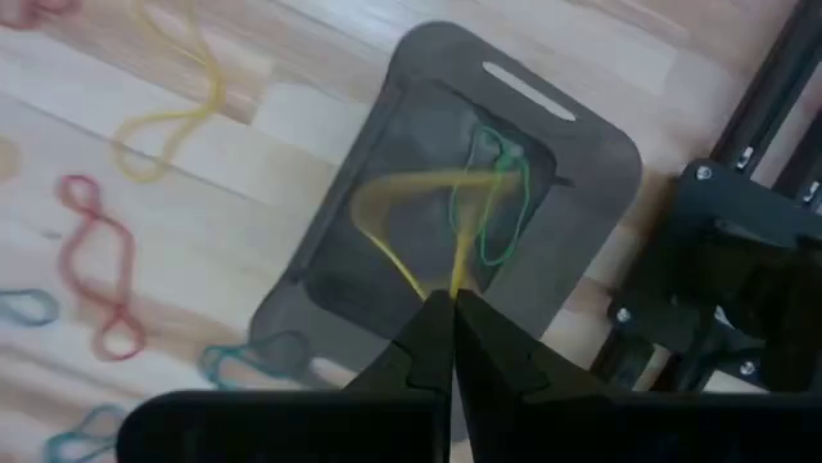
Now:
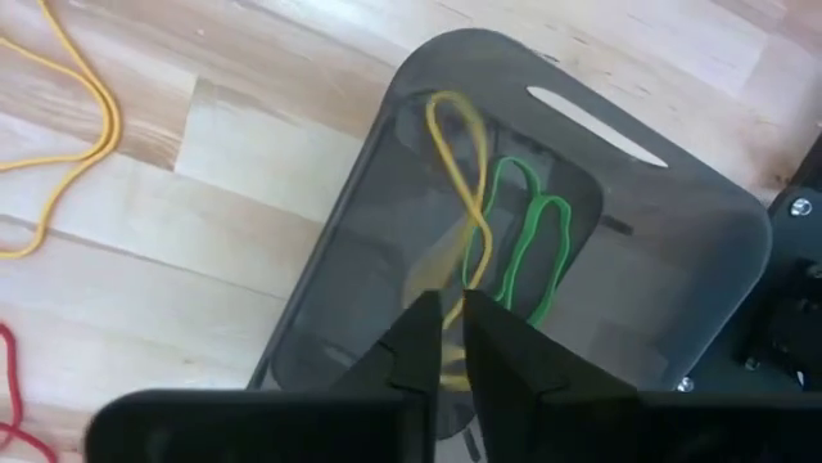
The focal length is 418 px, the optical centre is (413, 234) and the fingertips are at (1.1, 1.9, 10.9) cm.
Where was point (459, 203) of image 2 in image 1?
[445, 160]
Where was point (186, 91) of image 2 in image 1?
[266, 73]
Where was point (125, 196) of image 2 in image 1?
[217, 142]
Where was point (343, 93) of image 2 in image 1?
[370, 79]
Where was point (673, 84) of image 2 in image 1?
[608, 82]
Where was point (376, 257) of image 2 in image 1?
[386, 201]
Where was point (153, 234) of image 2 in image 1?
[231, 171]
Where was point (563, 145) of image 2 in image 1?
[522, 120]
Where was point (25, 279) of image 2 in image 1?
[144, 198]
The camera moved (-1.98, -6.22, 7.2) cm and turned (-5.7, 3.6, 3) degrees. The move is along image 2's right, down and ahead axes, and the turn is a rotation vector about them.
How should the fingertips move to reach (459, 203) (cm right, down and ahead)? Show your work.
In image 1: (445, 160)
Lens distortion: small
Corrected for the turn = (445, 160) rotated by (5.7, -3.6, -3) degrees = (414, 116)
Parallax in y = 116 - 203 = -87 px
Pixels from centre = 116 - 234 = -118 px
Depth = (focal length × move down - pixels from centre × move ahead) / parallax = (418 × (-6.22) - (-118) × 7.2) / (-87) = (-2599.96 - (-849.6)) / (-87) = -1750.36 / (-87) = 20.1 cm
Right of the camera = (x - centre x) × depth / focal length = (459 - 413) × 20.1 / 418 = 2.2 cm
Down from the camera = (y - centre y) × depth / focal length = (203 - 234) × 20.1 / 418 = -1.5 cm
From the fingertips = (right, down, depth) - fingertips = (2.2, -1.5, 20.1) - (1.1, 1.9, 10.9) = (1.1, -3.4, 9.2) cm
Between the fingers? no
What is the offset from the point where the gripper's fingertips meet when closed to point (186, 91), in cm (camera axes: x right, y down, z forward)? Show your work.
In image 1: (266, 73)
Lens distortion: small
Corrected for the turn = (266, 73) rotated by (5.7, -3.6, -3) degrees = (218, 28)
Parallax in y = 28 - 91 = -63 px
Pixels from centre = 28 - 234 = -206 px
Depth = (focal length × move down - pixels from centre × move ahead) / parallax = (418 × (-6.22) - (-206) × 7.2) / (-63) = (-2599.96 - (-1483.2)) / (-63) = -1116.76 / (-63) = 17.7 cm
Right of the camera = (x - centre x) × depth / focal length = (186 - 413) × 17.7 / 418 = -9.6 cm
Down from the camera = (y - centre y) × depth / focal length = (91 - 234) × 17.7 / 418 = -6.1 cm
From the fingertips = (right, down, depth) - fingertips = (-9.6, -6.1, 17.7) - (1.1, 1.9, 10.9) = (-10.7, -8.0, 6.8) cm
Between the fingers? no
